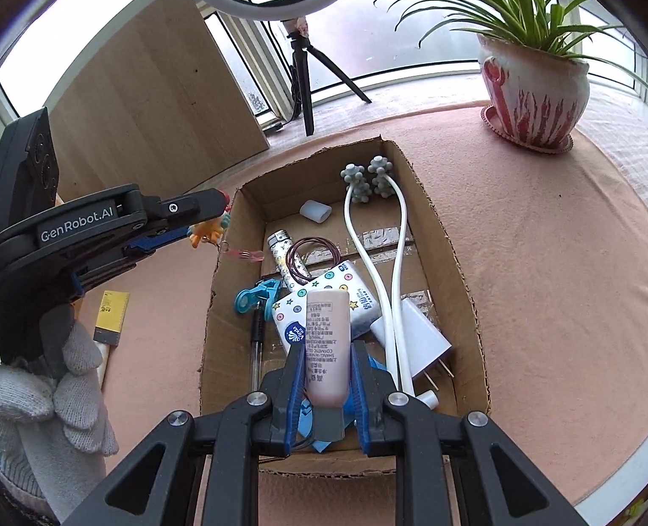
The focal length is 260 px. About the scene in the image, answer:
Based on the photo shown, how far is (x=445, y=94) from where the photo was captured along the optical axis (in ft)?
1.246

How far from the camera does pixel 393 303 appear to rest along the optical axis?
159mm

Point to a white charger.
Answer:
(415, 335)

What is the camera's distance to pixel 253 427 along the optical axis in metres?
0.064

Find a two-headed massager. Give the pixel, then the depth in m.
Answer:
(353, 175), 0.232 m

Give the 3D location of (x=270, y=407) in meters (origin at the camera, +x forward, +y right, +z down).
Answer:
(0.072, -0.017, 0.045)

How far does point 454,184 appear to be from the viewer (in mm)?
249

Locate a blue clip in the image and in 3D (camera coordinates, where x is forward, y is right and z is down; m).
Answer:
(254, 295), at (0.212, -0.058, 0.027)

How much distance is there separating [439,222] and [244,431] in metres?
0.152

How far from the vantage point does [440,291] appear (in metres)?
0.171

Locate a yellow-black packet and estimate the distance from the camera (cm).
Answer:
[112,316], 31.6 cm

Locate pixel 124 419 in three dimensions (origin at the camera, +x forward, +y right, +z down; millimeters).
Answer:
(223, -266, 200)

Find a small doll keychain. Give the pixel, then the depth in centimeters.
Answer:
[205,233], 17.7 centimeters

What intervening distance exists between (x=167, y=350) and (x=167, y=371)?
0.027 meters

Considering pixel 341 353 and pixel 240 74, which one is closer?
pixel 341 353

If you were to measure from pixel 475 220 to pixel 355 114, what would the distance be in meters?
0.319

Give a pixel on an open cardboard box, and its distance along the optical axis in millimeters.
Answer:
(461, 284), 131 millimeters

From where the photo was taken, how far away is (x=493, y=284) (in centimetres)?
17.9

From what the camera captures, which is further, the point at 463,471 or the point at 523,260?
the point at 523,260

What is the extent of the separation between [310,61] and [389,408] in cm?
57.1

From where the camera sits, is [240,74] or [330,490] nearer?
[330,490]

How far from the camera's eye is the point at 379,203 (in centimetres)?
25.6

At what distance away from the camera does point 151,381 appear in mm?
241
